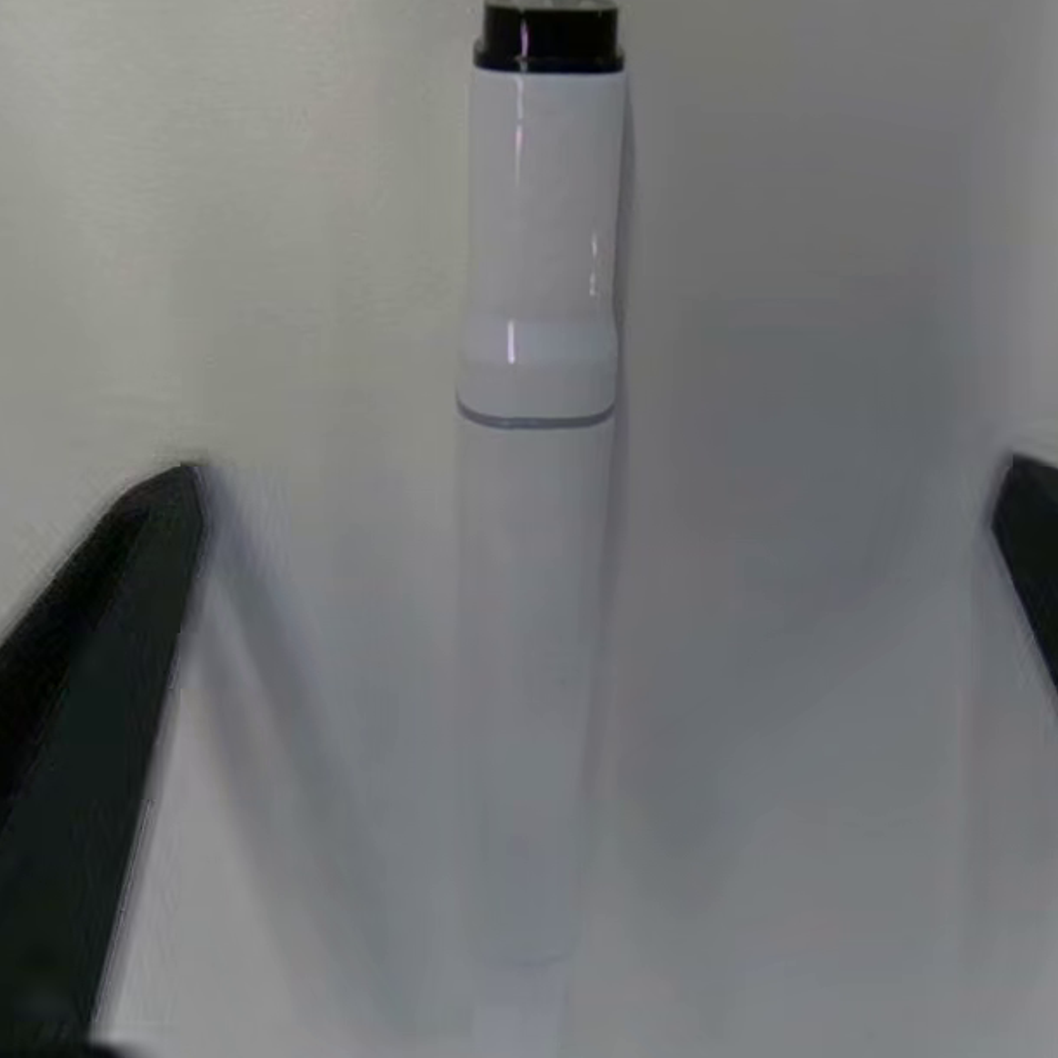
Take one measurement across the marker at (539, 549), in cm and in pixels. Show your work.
Real span: about 1.7 cm
Edge pixels: (459, 546), (607, 552)
Span in pixels = sqrt((607 - 459)^2 + (552 - 546)^2) = 148 px
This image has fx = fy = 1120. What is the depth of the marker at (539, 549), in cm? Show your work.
Distance = focal length * real span / span in pixels = 1120 * 1.7 / 148 = 12.9 cm
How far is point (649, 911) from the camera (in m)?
0.173
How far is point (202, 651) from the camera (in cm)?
14.5
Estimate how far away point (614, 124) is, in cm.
10.7
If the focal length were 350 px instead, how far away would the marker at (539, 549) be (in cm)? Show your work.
Distance = focal length * real span / span in pixels = 350 * 1.7 / 148 = 4.0 cm
